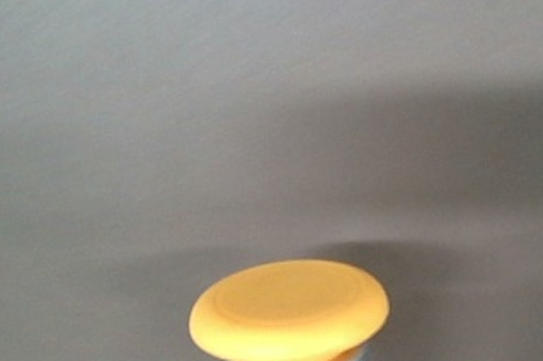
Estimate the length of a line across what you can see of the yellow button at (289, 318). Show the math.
Actual size: about 3.8 cm
Opposite edges: (193, 340), (386, 297)
Size in pixels = sqrt((386 - 193)^2 + (340 - 297)^2) = 198 px
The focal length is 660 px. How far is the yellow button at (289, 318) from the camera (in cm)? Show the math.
Distance from the camera = focal length * actual size / size in pixels = 660 * 3.8 / 198 = 12.7 cm
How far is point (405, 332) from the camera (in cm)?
18.8
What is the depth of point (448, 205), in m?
0.17
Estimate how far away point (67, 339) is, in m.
0.19
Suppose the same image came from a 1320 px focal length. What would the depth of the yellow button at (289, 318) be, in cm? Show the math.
Distance from the camera = focal length * actual size / size in pixels = 1320 * 3.8 / 198 = 25.3 cm
